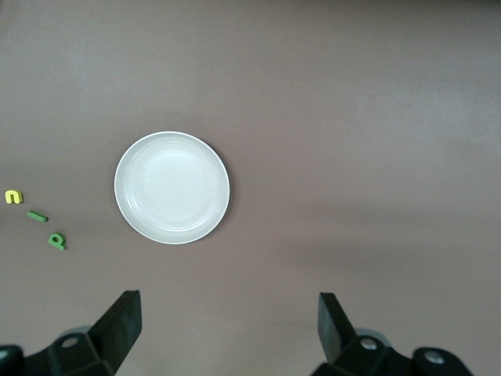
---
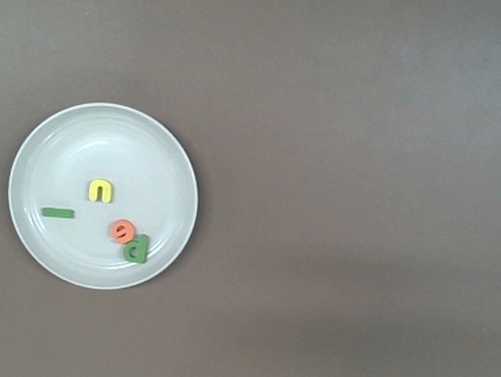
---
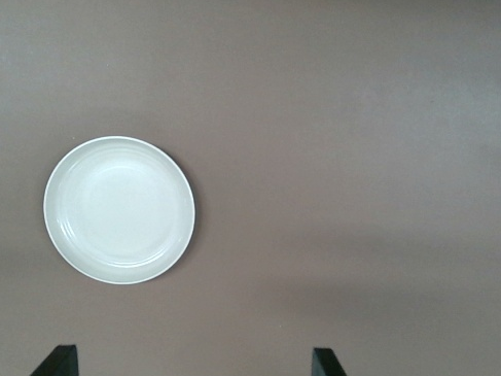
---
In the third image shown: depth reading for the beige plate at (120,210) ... 53.1 cm
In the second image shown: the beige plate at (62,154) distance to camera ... 53.0 cm
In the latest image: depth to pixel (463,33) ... 54.1 cm
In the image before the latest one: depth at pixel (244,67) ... 55.2 cm
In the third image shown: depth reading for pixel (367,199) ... 56.1 cm
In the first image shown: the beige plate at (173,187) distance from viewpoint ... 54.1 cm
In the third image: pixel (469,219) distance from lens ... 57.6 cm
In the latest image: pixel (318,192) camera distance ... 55.4 cm
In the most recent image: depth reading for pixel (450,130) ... 55.7 cm
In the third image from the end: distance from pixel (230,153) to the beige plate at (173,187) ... 11.9 cm
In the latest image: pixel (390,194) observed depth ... 56.3 cm
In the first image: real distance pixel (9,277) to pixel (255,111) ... 56.3 cm
